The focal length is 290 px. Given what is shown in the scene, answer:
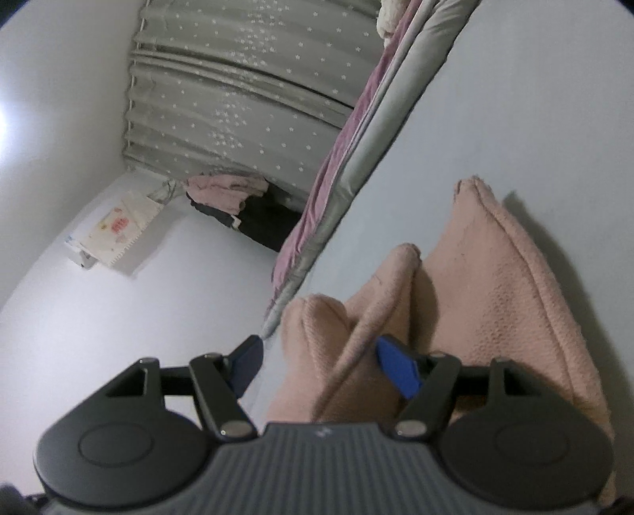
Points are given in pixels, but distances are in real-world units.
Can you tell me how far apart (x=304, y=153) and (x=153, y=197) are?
163.8 cm

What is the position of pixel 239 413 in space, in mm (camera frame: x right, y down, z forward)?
(-20, 34, 64)

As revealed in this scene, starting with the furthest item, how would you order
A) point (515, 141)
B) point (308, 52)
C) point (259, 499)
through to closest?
1. point (308, 52)
2. point (515, 141)
3. point (259, 499)

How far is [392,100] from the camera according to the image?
551 millimetres

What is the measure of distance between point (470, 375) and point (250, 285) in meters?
2.568

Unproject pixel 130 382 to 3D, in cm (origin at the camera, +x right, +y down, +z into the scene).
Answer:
(-5.8, 3.3, 7.2)

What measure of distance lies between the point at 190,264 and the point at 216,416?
2660mm

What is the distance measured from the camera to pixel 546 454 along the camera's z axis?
0.130 feet

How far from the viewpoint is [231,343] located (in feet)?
7.197

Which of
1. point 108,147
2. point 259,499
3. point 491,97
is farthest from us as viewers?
point 108,147

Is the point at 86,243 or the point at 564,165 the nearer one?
the point at 564,165

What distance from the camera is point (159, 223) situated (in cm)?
256.2

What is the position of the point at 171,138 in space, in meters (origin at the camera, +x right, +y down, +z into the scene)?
(-1.521, -1.361, 2.468)

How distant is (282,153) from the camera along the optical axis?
2349mm

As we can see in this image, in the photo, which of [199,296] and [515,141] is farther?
[199,296]

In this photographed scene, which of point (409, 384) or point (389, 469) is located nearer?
point (389, 469)

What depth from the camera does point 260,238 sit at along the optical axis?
277.9cm

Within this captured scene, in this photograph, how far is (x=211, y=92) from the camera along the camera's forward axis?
202.9cm

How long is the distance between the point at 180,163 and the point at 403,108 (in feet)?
9.136

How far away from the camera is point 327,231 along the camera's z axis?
2.959 feet

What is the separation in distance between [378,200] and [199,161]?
2.647 metres

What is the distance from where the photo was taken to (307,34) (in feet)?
5.196

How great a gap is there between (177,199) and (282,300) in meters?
2.281
